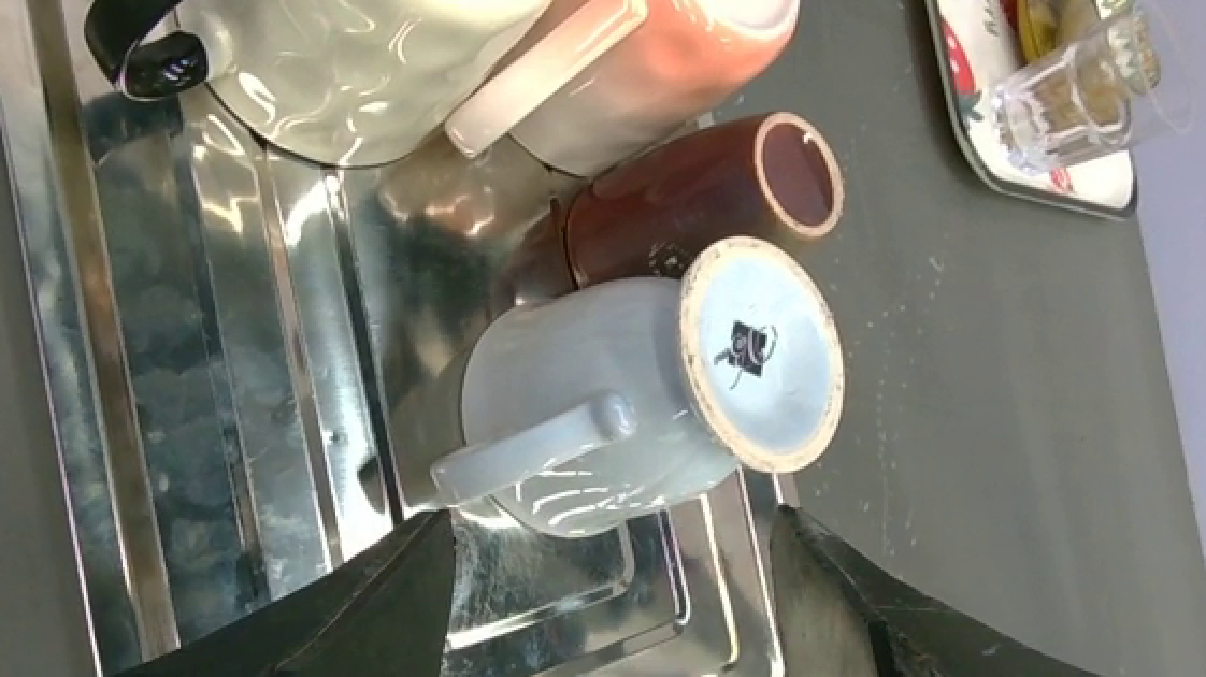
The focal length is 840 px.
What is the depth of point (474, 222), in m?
0.294
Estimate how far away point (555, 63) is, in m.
0.249
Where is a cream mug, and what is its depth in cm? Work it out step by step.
Pixel: (342, 24)
Opposite edges: (87, 35), (521, 35)
Size in the image = 521 - 87 = 434 px
Real size ≈ 10.5 cm
Distance from the camera = focal length × real size / size in the image = 840 × 10.5 / 434 = 20.3 cm
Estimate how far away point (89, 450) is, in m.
0.208
